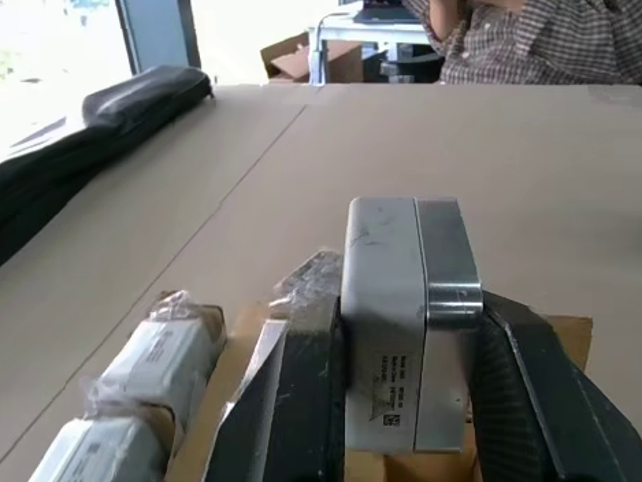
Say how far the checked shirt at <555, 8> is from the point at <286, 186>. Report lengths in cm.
about 47.4 centimeters
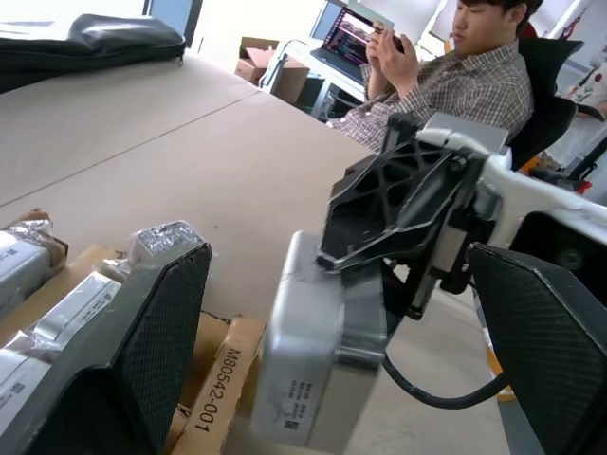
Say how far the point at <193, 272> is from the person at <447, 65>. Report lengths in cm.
about 99.8 centimeters
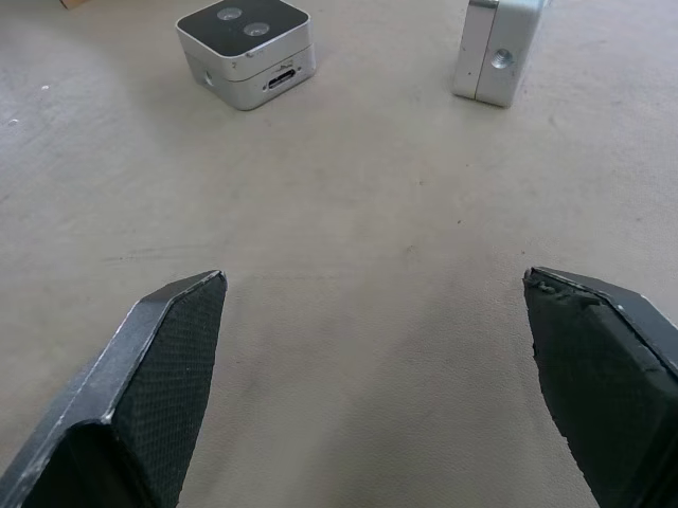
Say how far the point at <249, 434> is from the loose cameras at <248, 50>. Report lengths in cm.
about 13.2 centimeters
